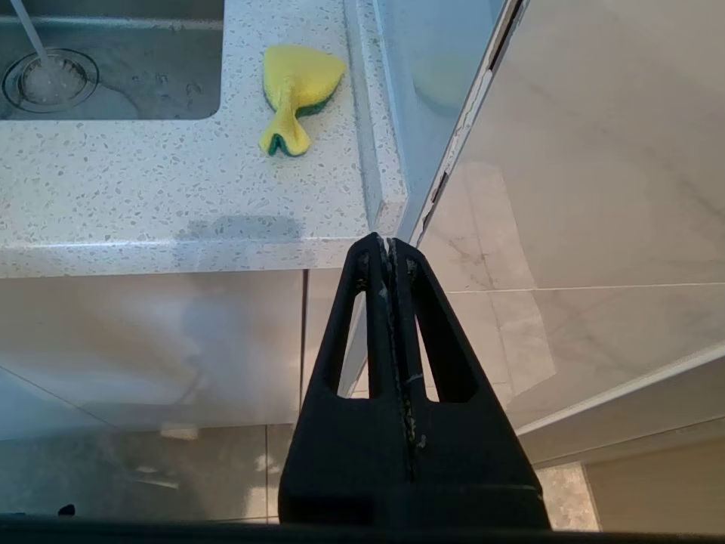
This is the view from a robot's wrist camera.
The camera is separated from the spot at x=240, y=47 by fifteen inches.
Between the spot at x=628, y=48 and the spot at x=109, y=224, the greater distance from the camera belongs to the spot at x=109, y=224.
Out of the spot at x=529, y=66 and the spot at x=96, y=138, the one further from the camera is the spot at x=96, y=138.
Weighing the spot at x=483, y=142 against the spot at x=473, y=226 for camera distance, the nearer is the spot at x=483, y=142.
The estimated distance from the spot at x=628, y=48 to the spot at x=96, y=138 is twelve inches.
